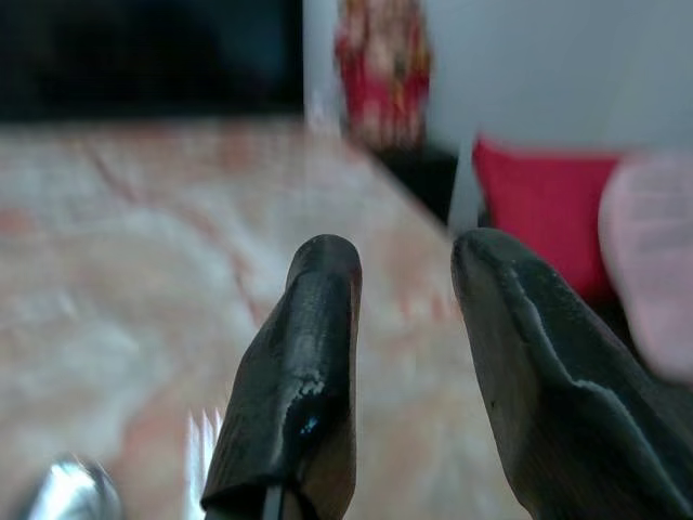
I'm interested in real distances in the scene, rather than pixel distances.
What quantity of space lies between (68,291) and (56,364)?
8.2 cm

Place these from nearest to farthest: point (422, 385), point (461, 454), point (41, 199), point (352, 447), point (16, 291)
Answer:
point (352, 447) → point (461, 454) → point (422, 385) → point (16, 291) → point (41, 199)

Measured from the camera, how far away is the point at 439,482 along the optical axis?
19.7 centimetres

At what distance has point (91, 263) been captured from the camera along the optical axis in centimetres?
35.7

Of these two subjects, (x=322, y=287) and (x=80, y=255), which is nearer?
(x=322, y=287)

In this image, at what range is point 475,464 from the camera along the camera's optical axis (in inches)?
8.08

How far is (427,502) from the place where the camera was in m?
0.19

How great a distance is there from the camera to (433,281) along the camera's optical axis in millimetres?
354

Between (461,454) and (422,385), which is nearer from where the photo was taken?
(461,454)

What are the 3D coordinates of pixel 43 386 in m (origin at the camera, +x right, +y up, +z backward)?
(-0.166, -0.073, -0.240)

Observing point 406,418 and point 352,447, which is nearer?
point 352,447

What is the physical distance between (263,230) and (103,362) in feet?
0.65

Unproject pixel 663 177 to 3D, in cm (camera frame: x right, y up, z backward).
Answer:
(60.9, 14.6, -81.8)

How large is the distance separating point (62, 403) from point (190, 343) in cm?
7.2

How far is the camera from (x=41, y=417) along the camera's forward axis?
0.728ft

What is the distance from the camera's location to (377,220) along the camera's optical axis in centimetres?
45.6

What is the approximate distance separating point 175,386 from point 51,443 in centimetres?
6.1

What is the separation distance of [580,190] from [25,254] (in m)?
0.90

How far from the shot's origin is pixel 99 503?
0.17 meters

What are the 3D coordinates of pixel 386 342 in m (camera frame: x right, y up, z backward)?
(0.028, -0.058, -0.283)

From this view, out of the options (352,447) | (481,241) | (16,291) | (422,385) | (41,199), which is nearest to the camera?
(352,447)

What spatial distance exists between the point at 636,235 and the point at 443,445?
0.76 meters

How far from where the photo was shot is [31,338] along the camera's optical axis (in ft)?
0.90
